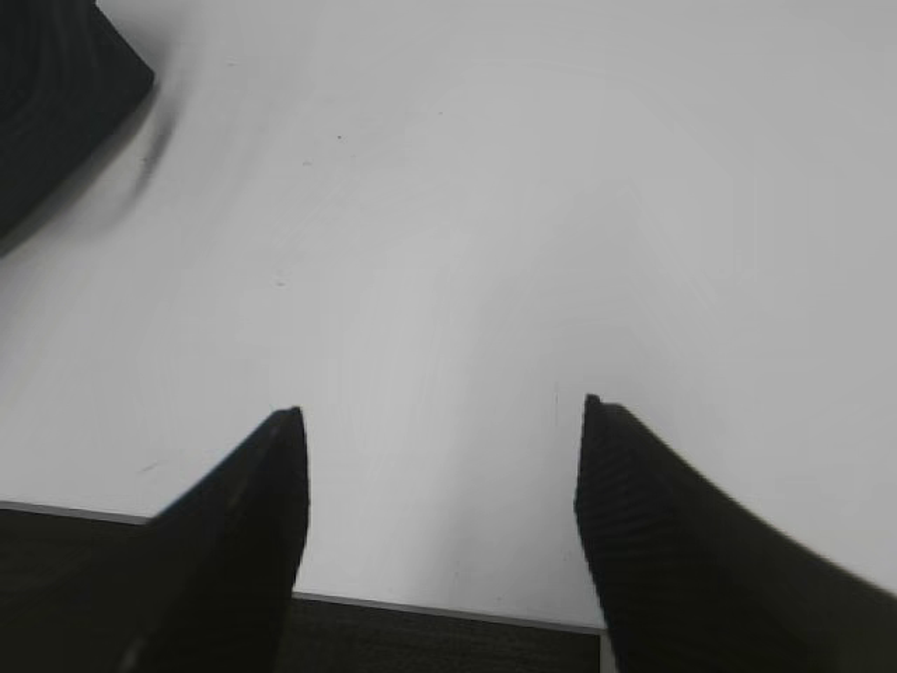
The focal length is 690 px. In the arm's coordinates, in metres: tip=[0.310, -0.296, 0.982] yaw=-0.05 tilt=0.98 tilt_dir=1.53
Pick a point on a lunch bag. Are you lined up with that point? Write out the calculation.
Lunch bag: pixel (56, 100)
Spot straight below the gripper: (445, 626)
Gap right in the picture ~ -0.220 m
Gap up in the picture ~ 0.277 m
Picture right, in the arm's axes = (cos(yaw), sin(yaw)) = (cos(-0.05), sin(-0.05)) = (0.999, -0.050)
Picture up, in the arm's axes = (-sin(yaw), cos(yaw)) = (0.050, 0.999)
Move = gap right * picture right + gap up * picture up = -0.220 * (0.999, -0.050) + 0.277 * (0.050, 0.999) = (-0.206, 0.288) m
Target = tip + move = (0.310, -0.296) + (-0.206, 0.288) = (0.104, -0.008) m
Length of the move = sqrt((-0.206)**2 + 0.288**2) = 0.354 m
Lined up (within 0.02 m)? 0.354 >= 0.02, so no
